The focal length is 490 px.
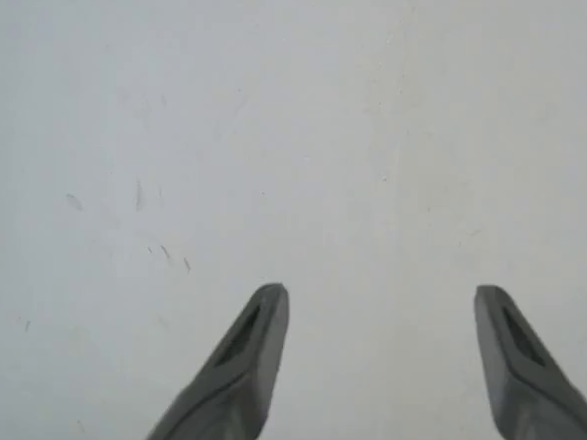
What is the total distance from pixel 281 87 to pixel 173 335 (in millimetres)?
265

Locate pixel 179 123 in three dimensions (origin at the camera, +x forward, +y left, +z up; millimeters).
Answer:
(463, 99, 85)

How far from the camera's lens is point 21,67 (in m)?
0.482

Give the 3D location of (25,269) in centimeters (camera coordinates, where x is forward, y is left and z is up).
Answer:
(53.0, 25.9, -4.9)

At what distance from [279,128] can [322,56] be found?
0.236ft

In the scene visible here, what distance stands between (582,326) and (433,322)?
14.4 centimetres

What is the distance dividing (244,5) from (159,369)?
35.9cm

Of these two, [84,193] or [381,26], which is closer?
[381,26]

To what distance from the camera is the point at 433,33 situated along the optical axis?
0.398 m

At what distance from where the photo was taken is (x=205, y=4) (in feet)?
1.424

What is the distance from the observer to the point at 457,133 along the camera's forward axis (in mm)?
413

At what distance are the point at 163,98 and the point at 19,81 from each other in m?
0.132

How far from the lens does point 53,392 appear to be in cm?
55.9

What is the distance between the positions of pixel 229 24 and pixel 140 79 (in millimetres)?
94

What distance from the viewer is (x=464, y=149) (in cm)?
41.4

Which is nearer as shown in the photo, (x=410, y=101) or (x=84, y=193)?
(x=410, y=101)

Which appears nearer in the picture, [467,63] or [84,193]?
[467,63]

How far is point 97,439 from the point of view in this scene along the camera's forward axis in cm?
56.4

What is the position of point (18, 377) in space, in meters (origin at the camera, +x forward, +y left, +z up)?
(0.564, 0.285, -0.167)

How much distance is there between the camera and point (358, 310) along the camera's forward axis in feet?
1.546

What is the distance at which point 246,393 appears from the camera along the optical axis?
0.085 meters
